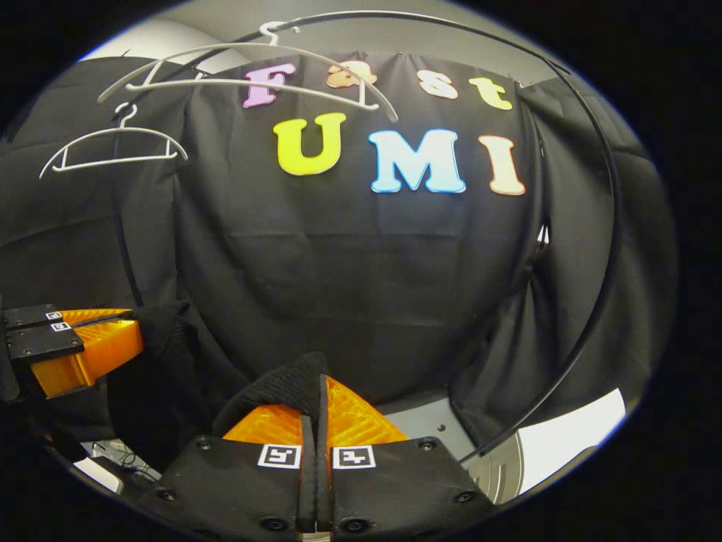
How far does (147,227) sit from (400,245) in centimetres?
112.7

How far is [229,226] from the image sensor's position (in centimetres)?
84.0

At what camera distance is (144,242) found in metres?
0.771

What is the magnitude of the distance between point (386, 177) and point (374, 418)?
2.904 ft

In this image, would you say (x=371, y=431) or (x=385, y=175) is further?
(x=385, y=175)

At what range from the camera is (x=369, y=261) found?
0.897m

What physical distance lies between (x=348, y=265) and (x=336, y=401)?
2.661 feet

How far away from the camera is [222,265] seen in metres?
0.871

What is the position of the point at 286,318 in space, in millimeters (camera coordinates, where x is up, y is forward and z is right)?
(-227, 961, -309)

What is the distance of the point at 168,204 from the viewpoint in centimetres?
78.0

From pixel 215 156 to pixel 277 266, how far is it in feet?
2.025

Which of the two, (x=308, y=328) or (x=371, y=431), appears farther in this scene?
(x=308, y=328)

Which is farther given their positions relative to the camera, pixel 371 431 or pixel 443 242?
pixel 443 242

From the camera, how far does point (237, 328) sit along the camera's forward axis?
95.2cm

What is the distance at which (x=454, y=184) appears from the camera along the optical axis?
2.687 ft

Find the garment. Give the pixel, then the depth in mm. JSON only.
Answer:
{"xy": [278, 388], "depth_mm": 103}

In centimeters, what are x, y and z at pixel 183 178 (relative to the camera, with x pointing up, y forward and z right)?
(47.9, 76.8, -75.6)

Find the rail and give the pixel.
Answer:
(615,191)

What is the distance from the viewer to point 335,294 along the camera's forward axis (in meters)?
0.937

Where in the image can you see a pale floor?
(571, 440)
